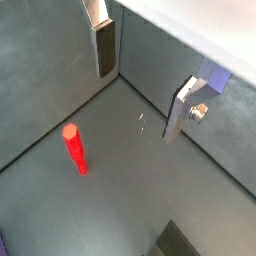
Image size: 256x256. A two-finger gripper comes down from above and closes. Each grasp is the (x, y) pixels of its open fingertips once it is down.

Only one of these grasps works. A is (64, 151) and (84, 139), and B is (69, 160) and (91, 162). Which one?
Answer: A

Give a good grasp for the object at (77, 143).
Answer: [[61, 154], [87, 139]]

